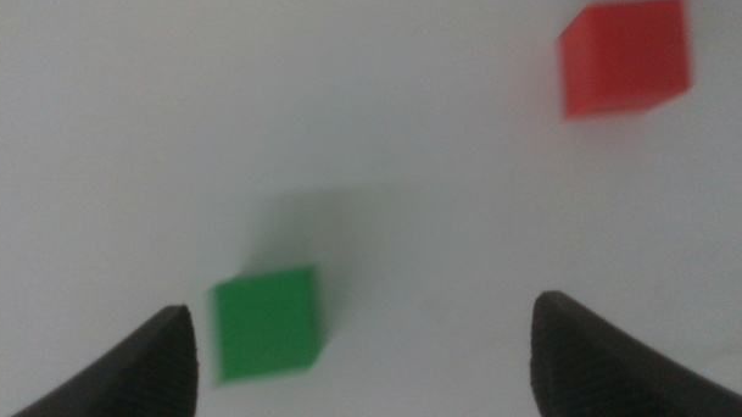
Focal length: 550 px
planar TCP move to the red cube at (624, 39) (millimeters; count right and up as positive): (+137, +41)
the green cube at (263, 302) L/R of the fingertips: left
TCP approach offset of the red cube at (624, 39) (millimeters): 196
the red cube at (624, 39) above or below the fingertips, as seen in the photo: above
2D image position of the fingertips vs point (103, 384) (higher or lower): higher
